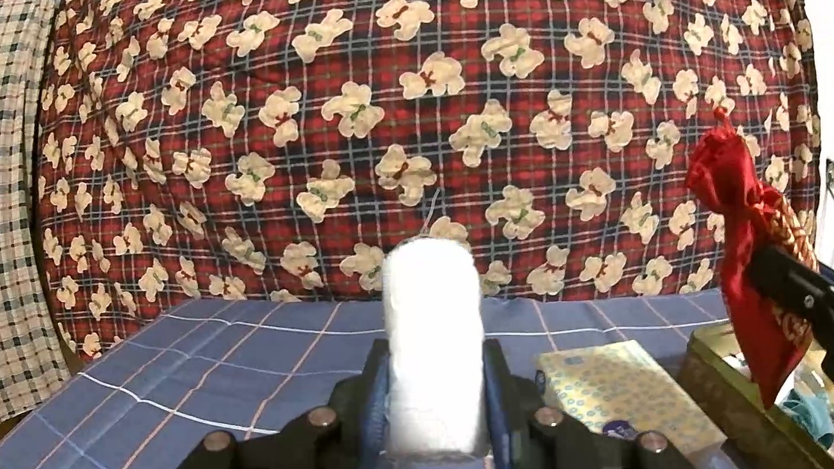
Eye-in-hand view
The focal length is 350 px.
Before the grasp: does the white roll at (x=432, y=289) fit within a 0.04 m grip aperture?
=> yes
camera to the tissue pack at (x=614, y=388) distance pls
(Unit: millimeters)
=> It's 194 mm away.
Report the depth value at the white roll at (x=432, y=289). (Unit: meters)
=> Its depth is about 0.119 m.
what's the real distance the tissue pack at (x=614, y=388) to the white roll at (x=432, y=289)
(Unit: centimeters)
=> Close to 15.4 cm.
